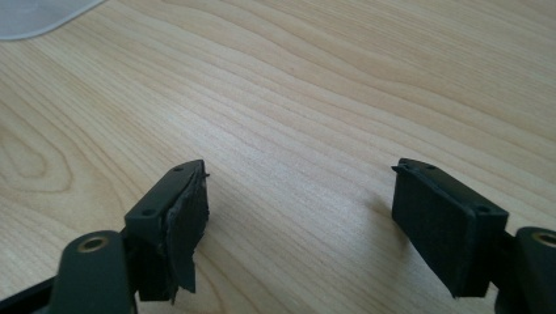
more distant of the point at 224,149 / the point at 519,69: point at 519,69
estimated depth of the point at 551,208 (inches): 4.3
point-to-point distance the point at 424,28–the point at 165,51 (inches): 5.7
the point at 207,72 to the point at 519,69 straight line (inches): 6.3
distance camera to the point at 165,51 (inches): 6.0
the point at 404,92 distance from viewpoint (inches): 5.4
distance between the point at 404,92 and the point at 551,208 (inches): 2.9
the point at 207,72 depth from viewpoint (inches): 5.7
